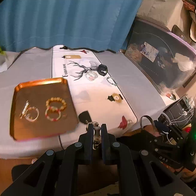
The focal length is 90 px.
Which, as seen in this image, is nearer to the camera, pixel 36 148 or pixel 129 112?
pixel 36 148

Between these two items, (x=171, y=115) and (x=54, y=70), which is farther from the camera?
(x=171, y=115)

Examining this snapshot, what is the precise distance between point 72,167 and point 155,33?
2.696ft

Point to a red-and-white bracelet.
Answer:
(53,115)

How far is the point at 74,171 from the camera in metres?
0.045

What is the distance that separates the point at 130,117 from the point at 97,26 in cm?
63.9

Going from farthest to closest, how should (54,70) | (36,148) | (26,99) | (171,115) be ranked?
(171,115)
(54,70)
(26,99)
(36,148)

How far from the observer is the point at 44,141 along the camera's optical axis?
0.228 metres

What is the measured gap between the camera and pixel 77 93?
38.4cm

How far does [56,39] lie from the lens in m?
0.556

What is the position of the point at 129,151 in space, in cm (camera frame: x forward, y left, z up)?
(6.3, -2.6, -4.3)

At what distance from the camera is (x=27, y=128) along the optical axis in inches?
9.14

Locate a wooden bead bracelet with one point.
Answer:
(55, 102)

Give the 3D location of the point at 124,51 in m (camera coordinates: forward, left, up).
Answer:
(0.872, -0.279, 0.502)

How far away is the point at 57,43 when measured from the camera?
593 mm

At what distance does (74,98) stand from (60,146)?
19.1 centimetres

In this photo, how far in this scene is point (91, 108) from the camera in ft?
1.163

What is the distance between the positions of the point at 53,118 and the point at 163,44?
78.3 cm

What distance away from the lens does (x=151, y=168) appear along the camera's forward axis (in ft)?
0.130
